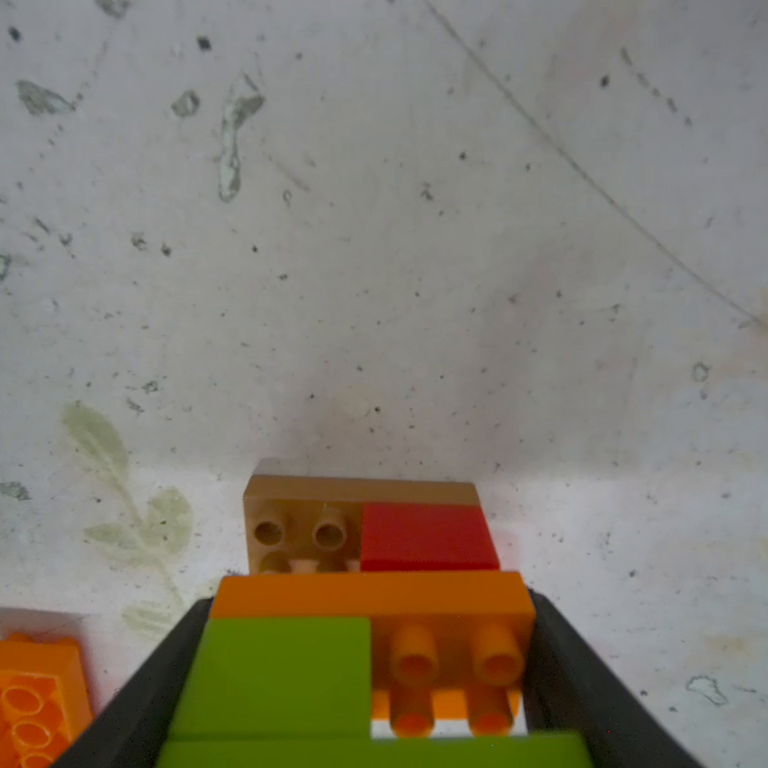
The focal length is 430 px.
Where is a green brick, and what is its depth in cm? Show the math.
Pixel: (279, 678)
Edge pixels: (187, 679), (370, 677)
Span in the image = sqrt((370 - 187)**2 + (679 - 677)**2) = 183 px
Real span ~ 3.1 cm
Distance = focal length * real span / span in the image = 430 * 3.1 / 183 = 7.3 cm
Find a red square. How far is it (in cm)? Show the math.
Pixel: (416, 537)
Edge pixels: (361, 536), (490, 536)
Span in the image = 490 - 361 = 129 px
Real span ~ 3.1 cm
Distance = focal length * real span / span in the image = 430 * 3.1 / 129 = 10.3 cm
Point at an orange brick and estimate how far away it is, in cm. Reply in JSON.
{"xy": [23, 678], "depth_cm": 13.8}
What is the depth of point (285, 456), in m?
0.121
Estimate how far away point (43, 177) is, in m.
0.097
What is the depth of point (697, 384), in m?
0.111
